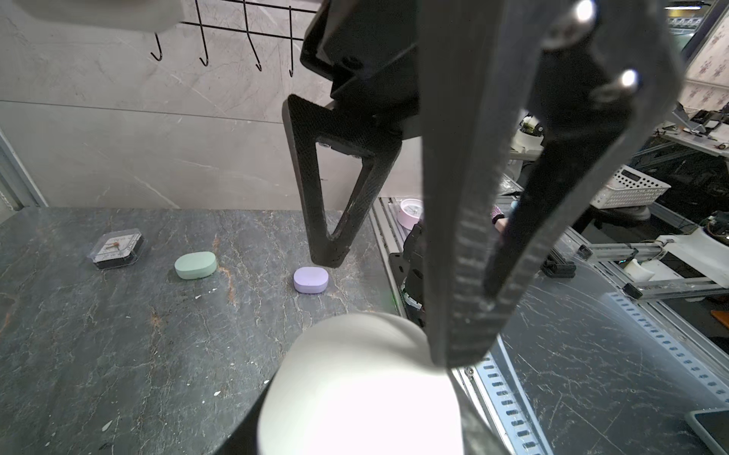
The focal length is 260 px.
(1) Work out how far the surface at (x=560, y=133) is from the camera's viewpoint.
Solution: 2.6 inches
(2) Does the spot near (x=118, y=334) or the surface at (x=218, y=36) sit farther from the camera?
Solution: the surface at (x=218, y=36)
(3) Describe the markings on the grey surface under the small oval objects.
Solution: Thin, crack-like veins
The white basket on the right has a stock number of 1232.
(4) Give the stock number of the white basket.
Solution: The white basket's stock number is 1232.
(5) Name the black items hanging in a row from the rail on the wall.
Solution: They are metal hooks.
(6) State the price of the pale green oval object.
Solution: I can't tell its price from the photo.
